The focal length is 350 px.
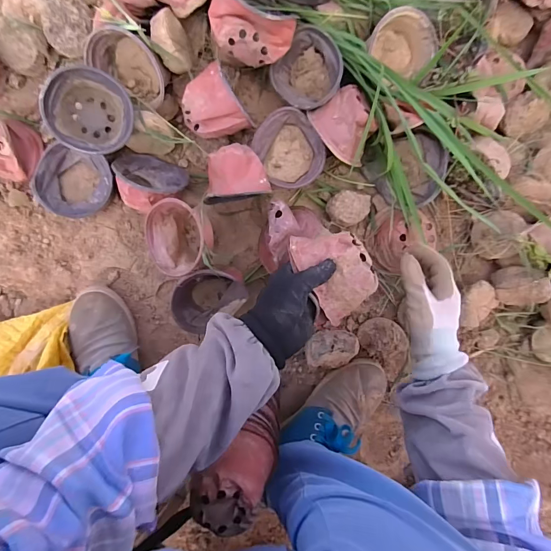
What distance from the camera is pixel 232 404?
31.3 centimetres

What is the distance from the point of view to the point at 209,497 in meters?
0.353

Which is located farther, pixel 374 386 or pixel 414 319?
pixel 374 386

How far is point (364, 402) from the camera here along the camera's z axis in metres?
0.541

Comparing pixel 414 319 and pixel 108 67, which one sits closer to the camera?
pixel 414 319

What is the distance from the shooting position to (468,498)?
31.9 cm

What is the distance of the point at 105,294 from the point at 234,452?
0.971ft

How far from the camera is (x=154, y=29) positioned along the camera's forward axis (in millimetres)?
437

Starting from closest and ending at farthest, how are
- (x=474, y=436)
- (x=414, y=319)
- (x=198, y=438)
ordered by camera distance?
(x=198, y=438)
(x=474, y=436)
(x=414, y=319)

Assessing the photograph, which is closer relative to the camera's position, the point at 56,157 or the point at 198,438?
the point at 198,438

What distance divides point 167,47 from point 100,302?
1.191 ft

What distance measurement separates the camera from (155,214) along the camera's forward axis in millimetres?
491

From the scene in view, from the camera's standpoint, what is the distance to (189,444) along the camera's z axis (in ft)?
0.949

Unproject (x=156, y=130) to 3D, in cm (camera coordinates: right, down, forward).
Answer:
(-16.5, -20.2, 47.8)

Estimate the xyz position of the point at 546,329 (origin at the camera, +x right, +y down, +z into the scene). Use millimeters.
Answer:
(420, 83, 550)

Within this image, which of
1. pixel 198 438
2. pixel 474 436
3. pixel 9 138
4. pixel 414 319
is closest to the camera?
pixel 198 438

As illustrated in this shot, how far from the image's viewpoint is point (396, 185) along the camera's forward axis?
49.3cm

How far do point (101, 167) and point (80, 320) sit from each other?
0.225 m

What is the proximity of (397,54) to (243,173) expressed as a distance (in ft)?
0.976

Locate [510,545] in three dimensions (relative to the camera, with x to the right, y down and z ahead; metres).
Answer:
(0.194, 0.224, 0.299)

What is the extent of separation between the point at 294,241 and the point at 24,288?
1.459 ft

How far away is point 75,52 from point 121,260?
0.982 feet

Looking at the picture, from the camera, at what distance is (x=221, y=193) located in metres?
0.457
